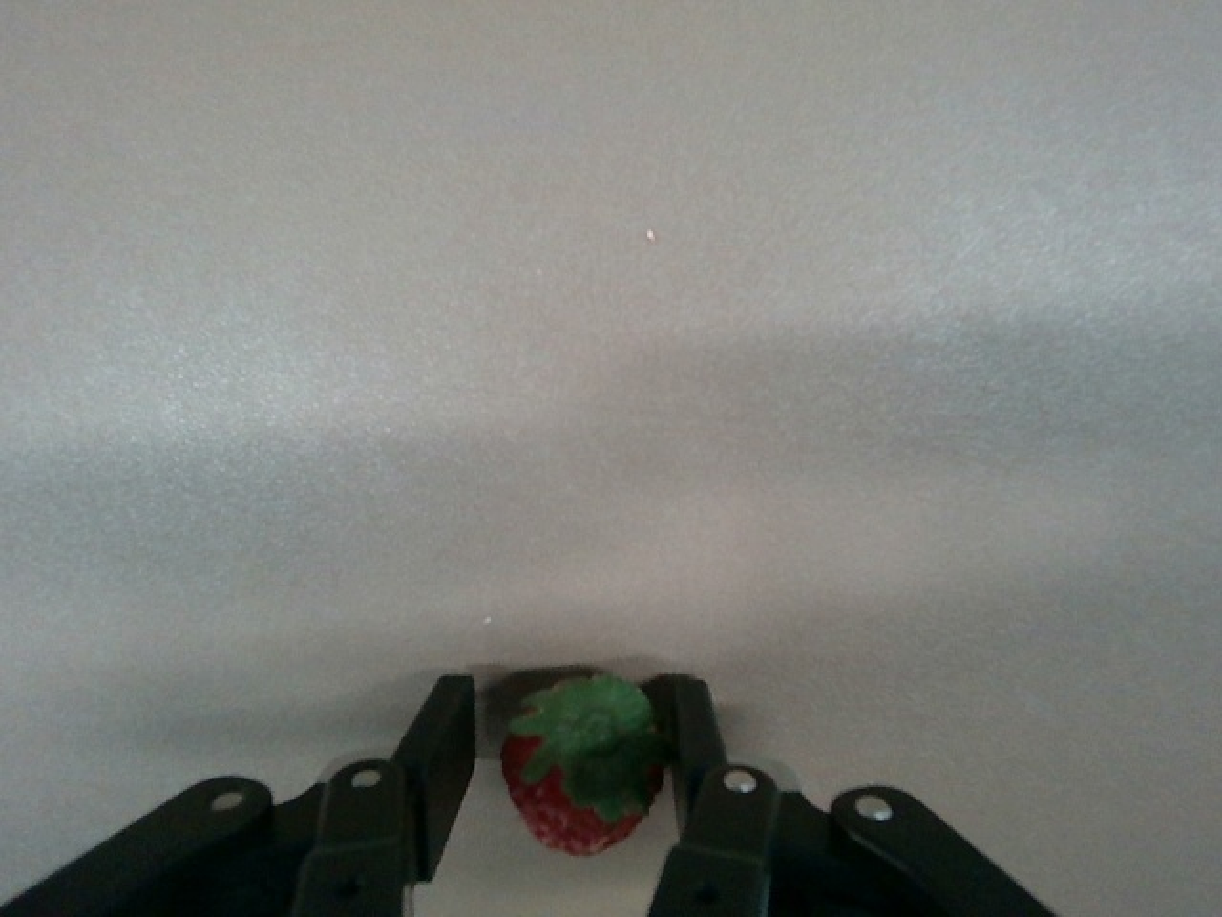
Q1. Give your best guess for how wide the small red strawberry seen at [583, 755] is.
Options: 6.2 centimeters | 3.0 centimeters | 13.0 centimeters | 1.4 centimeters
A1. 3.0 centimeters

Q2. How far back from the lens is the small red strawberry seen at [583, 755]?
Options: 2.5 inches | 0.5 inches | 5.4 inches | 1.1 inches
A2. 5.4 inches

